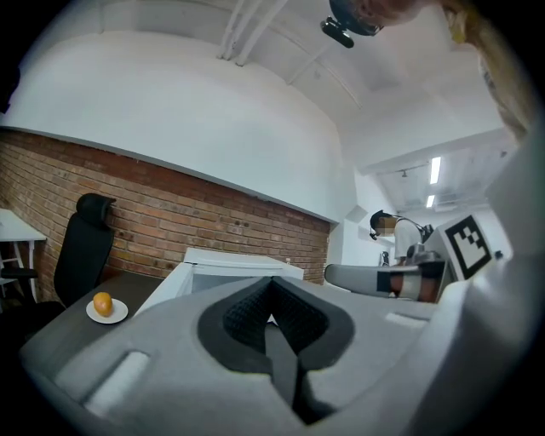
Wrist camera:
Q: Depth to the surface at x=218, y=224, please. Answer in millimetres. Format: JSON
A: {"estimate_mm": 834}
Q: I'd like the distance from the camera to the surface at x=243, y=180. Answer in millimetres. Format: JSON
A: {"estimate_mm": 826}
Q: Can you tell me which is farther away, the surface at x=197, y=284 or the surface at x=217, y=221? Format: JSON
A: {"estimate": "surface at x=217, y=221"}
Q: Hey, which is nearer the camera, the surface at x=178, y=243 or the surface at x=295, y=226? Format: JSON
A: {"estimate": "surface at x=178, y=243"}
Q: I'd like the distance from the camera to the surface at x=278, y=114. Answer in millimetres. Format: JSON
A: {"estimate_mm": 1066}
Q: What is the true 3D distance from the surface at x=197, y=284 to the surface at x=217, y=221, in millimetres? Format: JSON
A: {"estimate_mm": 428}
